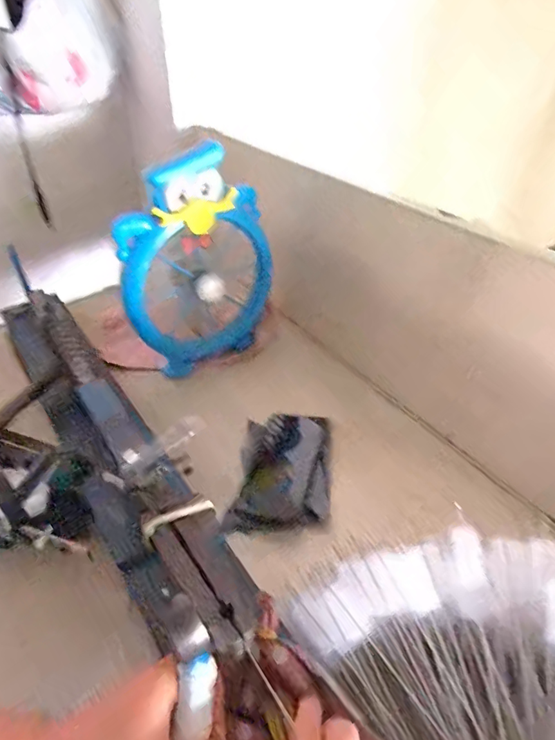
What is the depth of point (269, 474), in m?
0.574
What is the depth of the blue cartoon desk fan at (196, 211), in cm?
69.4
